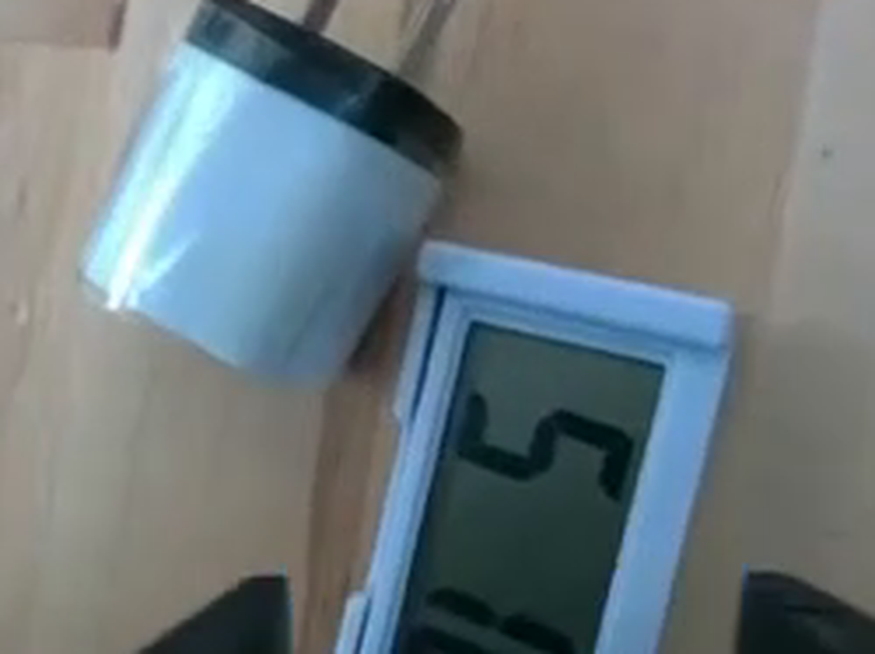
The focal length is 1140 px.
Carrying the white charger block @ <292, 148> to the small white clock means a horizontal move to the right in the frame.
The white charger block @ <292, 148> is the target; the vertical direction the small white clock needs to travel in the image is up.
